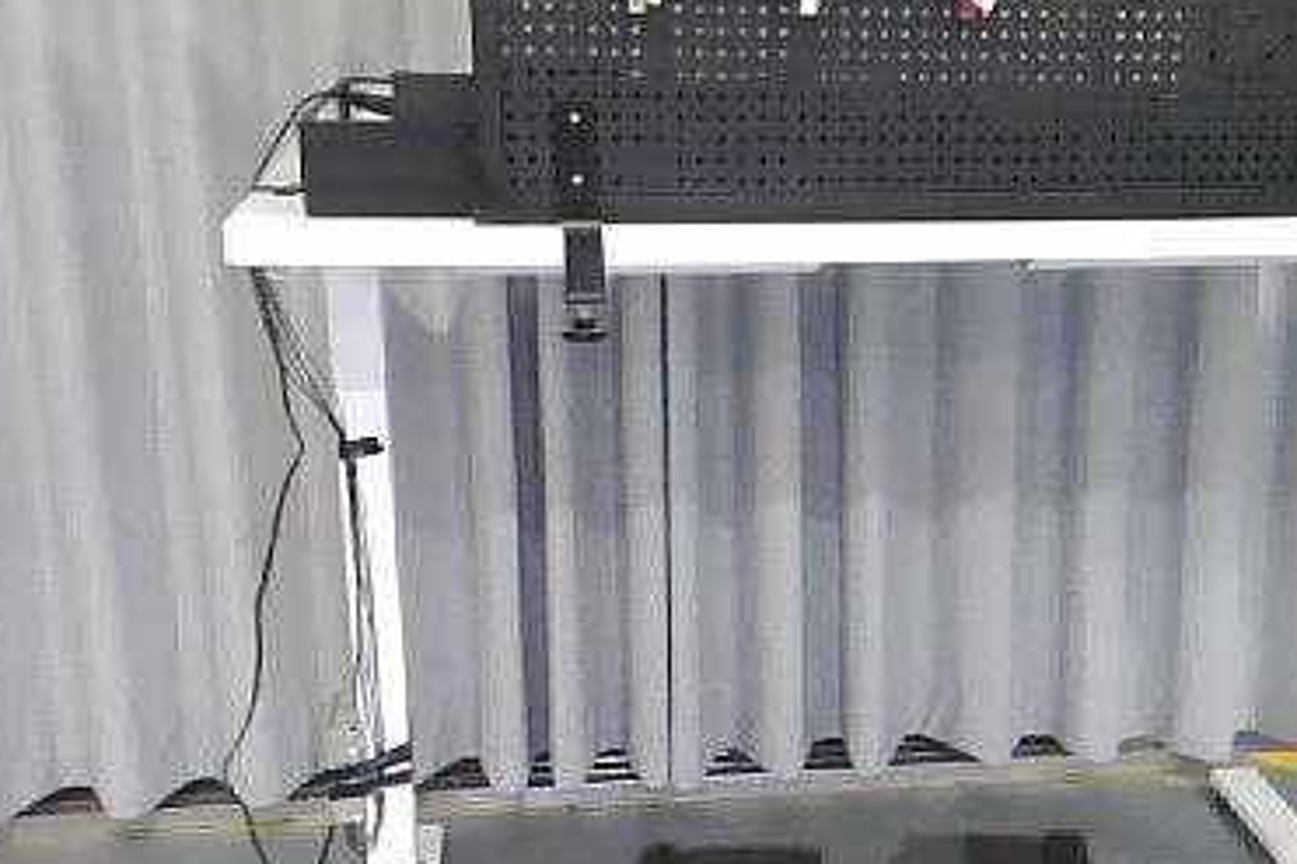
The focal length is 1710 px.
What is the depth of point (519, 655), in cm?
211.5
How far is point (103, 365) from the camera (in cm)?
194.8
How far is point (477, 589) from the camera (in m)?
2.087
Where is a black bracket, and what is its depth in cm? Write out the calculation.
Position in the image: (568, 120)
Endpoints: (572, 102), (589, 339)
Size in the image = √((589 − 572)² + (339 − 102)²) = 238 px
Actual size ≈ 17.6 cm
Depth = focal length × actual size ÷ size in the image = 1710 × 17.6 ÷ 238 = 126.5 cm
